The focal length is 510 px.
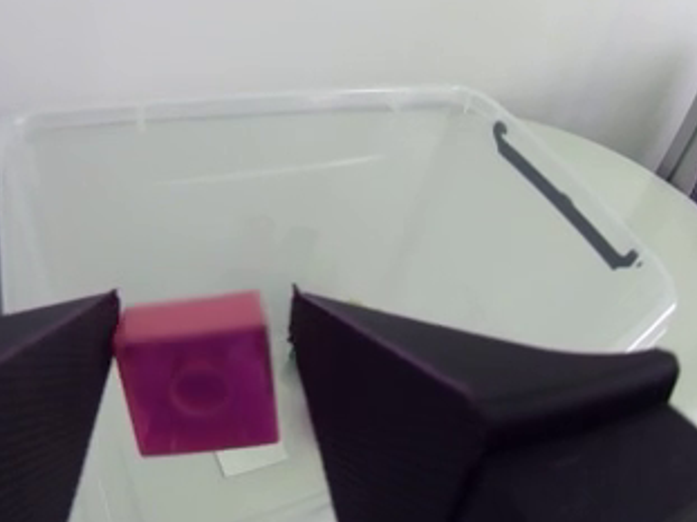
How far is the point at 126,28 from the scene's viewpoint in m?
0.403

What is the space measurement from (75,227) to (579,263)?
260mm

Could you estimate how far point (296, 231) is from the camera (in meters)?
0.297

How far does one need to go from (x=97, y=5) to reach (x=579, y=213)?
42.1 cm

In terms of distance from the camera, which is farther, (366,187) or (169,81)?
(169,81)

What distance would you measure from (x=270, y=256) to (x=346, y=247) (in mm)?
56

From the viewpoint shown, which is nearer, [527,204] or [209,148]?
[209,148]

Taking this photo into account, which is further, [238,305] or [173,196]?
[173,196]

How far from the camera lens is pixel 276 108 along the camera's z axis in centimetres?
23.4

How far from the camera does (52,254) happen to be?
209mm

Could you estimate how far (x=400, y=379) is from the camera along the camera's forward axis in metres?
0.066

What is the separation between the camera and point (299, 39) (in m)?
0.509

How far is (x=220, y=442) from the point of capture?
0.099m

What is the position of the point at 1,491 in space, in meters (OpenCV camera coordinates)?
(-0.039, 0.031, 0.048)

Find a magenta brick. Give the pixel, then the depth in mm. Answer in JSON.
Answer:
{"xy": [196, 375], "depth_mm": 93}

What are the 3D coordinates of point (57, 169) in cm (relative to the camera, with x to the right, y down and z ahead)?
(-12.1, -3.6, 18.4)

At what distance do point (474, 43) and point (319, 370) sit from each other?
655mm

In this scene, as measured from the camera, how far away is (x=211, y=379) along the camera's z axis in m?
0.094
